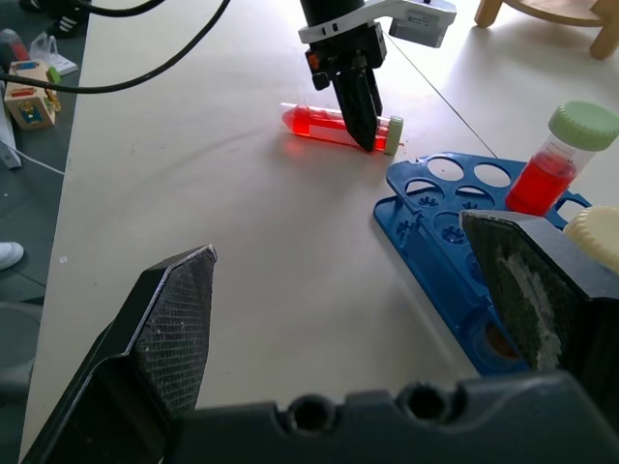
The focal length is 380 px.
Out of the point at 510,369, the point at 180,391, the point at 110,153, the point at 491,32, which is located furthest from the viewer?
the point at 491,32

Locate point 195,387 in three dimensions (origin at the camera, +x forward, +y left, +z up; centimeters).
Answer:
(7.9, 2.2, -3.2)

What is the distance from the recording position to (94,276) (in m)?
0.240

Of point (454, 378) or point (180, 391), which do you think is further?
point (454, 378)

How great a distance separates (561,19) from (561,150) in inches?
16.78

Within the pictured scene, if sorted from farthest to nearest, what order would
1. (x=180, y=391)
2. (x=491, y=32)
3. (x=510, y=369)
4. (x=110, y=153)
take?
(x=491, y=32) > (x=110, y=153) > (x=510, y=369) > (x=180, y=391)

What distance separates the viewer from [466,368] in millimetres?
229

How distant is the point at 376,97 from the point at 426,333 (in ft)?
0.660

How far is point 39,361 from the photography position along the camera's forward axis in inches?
8.24

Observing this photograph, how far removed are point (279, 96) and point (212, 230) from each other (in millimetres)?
186

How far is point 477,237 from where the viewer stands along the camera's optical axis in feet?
0.306

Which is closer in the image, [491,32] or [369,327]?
[369,327]

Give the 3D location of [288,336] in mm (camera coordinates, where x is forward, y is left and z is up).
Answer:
(229, 9, -63)

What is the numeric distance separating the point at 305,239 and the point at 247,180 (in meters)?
0.074

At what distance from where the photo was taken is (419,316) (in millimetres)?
249

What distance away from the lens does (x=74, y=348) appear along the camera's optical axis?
0.214 meters

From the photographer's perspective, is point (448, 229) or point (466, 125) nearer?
point (448, 229)

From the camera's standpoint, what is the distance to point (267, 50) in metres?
0.450

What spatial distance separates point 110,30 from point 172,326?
0.498 m

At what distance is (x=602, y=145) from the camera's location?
0.203 m

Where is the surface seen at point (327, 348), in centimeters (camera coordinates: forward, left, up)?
(22.8, -1.4, -7.0)

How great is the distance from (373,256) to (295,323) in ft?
0.258

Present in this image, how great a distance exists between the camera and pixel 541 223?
0.248 feet
